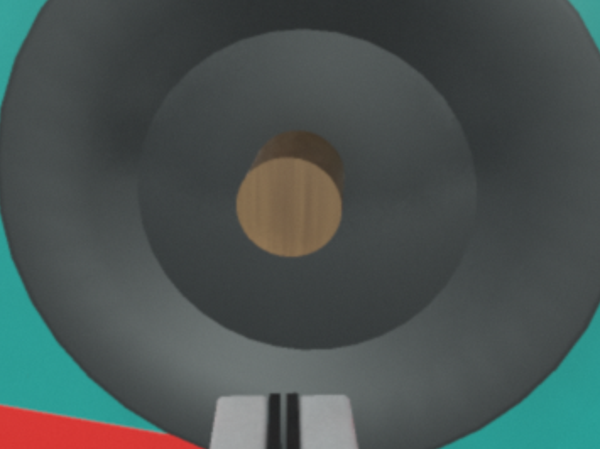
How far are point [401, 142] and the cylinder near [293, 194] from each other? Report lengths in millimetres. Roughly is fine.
It's about 58 mm.

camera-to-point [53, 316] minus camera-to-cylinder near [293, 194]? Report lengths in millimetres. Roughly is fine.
55 mm behind.

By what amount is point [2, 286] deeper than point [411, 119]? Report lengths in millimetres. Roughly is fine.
51 mm farther.

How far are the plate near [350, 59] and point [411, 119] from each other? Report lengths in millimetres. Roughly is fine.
Roughly 34 mm.

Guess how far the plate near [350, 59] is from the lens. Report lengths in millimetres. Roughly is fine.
Somewhere near 264 mm.

